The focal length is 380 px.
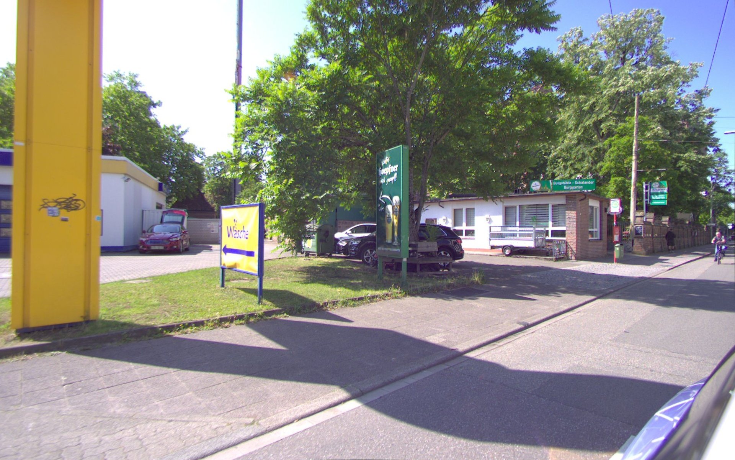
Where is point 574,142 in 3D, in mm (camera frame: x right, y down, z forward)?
(21681, -8235, 38917)

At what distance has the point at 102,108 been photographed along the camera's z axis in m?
5.14

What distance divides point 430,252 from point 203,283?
6.72m

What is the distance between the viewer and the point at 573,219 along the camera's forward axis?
19438 millimetres

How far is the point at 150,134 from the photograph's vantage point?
4258cm

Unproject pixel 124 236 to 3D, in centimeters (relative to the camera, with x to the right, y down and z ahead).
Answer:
(-1180, 51, 1885)

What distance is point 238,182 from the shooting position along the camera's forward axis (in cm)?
1123

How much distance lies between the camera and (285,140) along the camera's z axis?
9561mm

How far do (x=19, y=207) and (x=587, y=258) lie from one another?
2219 centimetres

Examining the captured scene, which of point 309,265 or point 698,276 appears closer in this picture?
point 309,265

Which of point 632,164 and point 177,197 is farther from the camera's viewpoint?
point 177,197

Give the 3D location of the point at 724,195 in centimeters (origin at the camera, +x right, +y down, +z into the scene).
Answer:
(6249, -495, 6572)

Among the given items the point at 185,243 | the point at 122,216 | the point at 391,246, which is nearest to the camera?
the point at 391,246

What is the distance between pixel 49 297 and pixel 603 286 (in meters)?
12.1

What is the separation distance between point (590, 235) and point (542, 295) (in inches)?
561

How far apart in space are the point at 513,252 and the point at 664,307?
44.8ft

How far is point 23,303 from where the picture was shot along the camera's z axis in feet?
15.2

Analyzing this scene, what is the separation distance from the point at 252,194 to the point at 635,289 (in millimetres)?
10310

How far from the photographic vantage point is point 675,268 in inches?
662

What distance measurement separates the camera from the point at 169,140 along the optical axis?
41.9 m

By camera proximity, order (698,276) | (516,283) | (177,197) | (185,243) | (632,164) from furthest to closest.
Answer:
(177,197) > (632,164) > (185,243) > (698,276) > (516,283)

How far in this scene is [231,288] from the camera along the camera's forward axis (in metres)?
7.73
